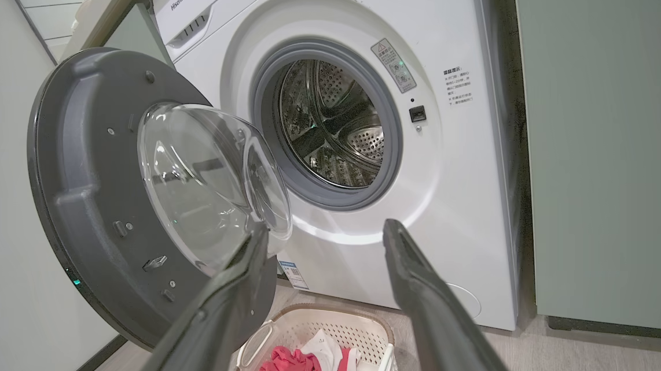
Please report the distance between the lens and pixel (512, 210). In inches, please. 17.5 in
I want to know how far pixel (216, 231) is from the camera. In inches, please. 14.6 in
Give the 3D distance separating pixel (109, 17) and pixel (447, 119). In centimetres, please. 77.5 cm
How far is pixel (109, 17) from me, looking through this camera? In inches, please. 24.4 in
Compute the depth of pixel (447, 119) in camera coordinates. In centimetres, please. 39.7 cm
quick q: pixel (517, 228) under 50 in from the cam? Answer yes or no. Yes
